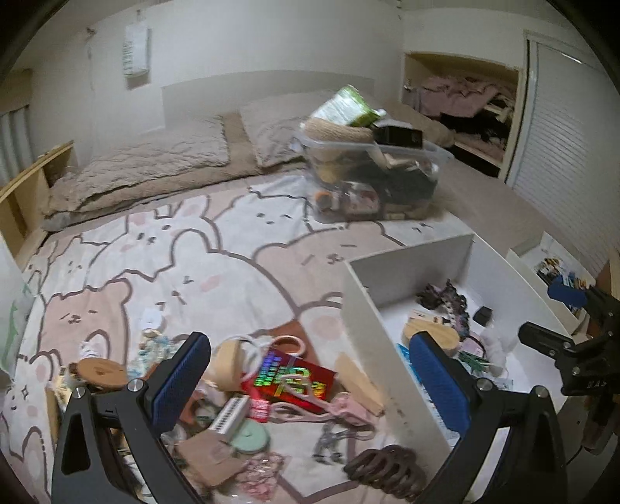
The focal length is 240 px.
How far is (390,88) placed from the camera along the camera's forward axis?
1139mm

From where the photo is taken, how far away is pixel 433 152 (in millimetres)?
463

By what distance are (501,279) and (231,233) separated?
561 millimetres

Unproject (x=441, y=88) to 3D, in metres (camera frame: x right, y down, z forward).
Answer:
(0.740, -0.978, 0.884)

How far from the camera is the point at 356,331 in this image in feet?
1.000

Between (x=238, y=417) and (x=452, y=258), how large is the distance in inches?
16.16

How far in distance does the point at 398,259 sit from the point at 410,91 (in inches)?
56.84

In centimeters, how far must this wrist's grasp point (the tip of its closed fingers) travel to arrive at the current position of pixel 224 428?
18.1

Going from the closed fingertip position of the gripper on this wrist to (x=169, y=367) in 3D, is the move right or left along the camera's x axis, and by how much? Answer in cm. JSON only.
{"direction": "left", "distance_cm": 5.5}

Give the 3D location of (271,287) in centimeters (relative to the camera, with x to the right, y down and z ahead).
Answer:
(-6.4, 3.9, 41.9)

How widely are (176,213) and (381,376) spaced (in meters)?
0.643

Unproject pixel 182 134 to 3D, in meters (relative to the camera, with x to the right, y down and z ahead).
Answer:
(-0.507, -0.534, 0.761)

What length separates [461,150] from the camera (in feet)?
3.240

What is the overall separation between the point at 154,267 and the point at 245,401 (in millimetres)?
370

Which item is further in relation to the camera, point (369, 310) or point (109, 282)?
point (109, 282)

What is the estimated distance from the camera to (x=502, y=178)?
2.604ft

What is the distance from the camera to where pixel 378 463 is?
166 mm

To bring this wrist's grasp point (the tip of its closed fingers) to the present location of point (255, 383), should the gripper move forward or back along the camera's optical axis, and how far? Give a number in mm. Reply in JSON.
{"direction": "forward", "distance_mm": 122}

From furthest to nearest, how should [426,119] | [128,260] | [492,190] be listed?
[426,119] → [492,190] → [128,260]

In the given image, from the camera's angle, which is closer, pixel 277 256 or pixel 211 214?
pixel 277 256

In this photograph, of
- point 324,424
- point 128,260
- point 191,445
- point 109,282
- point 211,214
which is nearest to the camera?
point 191,445

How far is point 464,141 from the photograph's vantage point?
96.4 cm

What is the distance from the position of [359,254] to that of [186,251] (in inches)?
14.99

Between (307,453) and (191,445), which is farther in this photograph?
(307,453)

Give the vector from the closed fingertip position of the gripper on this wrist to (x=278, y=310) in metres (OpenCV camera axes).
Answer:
(-0.047, 0.038, 0.251)

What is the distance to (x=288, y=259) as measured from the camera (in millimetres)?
476

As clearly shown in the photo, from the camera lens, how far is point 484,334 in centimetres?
28.6
